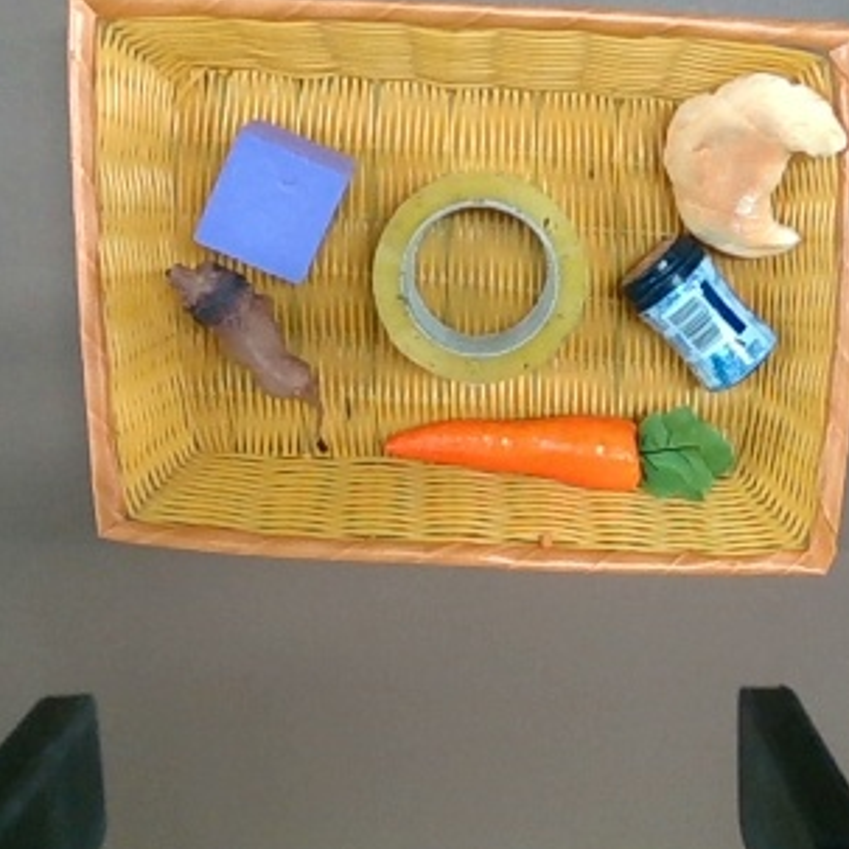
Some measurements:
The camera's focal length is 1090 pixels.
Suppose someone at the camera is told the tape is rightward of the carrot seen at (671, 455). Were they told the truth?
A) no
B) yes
A
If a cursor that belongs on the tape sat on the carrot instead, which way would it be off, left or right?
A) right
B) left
A
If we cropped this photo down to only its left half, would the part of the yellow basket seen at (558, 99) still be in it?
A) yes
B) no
B
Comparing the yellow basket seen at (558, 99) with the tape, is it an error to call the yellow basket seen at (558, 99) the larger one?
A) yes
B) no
B
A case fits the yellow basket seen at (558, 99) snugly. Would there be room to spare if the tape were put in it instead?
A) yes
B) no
A
